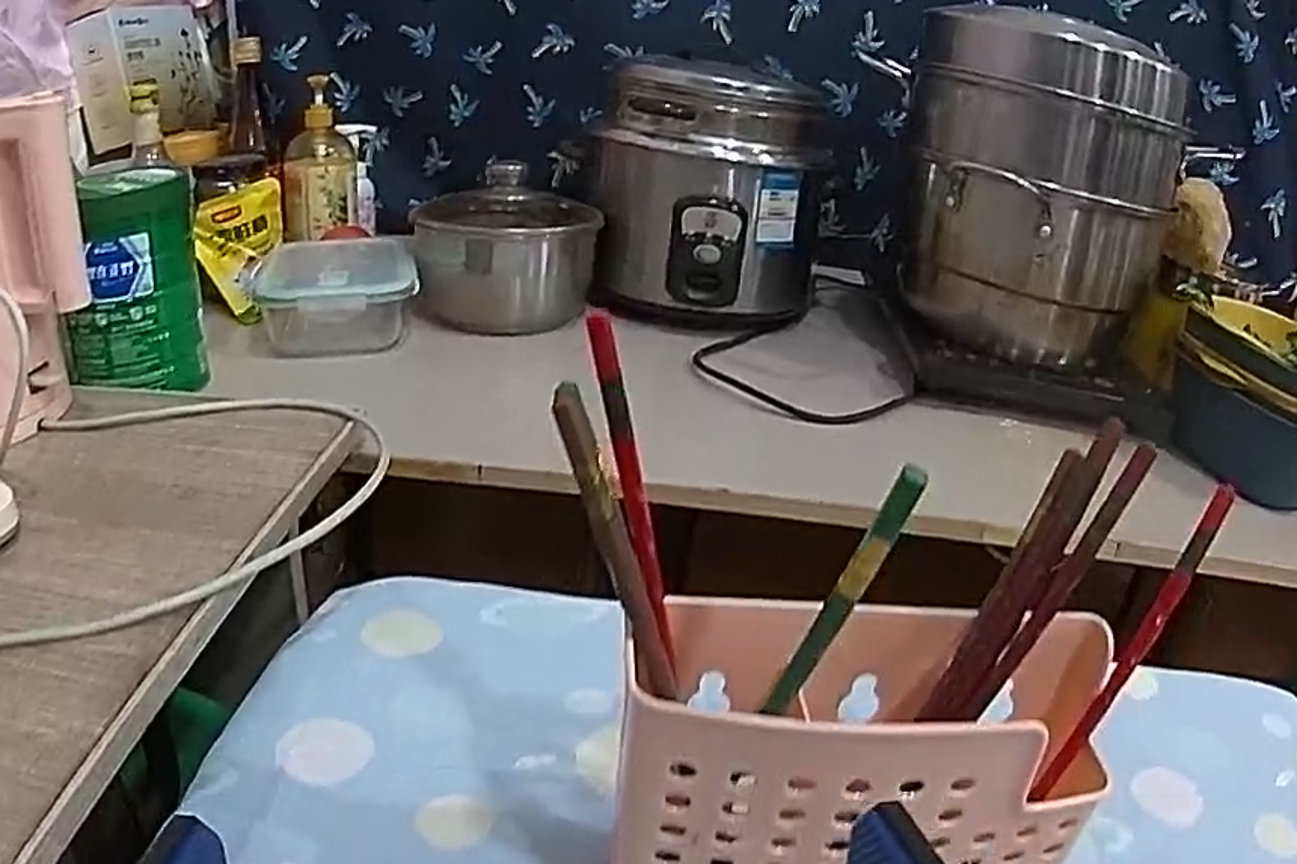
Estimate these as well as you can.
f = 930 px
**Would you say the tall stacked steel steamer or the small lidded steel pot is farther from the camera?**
The small lidded steel pot.

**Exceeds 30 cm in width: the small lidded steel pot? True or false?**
False.

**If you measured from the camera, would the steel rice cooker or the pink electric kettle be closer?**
The pink electric kettle.

